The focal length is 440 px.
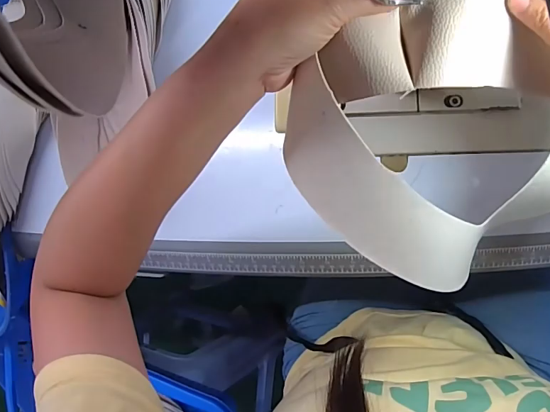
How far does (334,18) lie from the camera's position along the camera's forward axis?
0.664ft

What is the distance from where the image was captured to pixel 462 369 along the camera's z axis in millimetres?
336

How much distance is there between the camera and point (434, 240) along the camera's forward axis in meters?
0.241

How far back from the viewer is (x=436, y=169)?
15.56 inches

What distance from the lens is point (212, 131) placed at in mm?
244

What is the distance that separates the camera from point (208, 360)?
0.837 metres

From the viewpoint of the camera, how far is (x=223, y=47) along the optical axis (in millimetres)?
208

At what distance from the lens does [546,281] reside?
48.1cm

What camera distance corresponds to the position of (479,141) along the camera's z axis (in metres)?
0.378
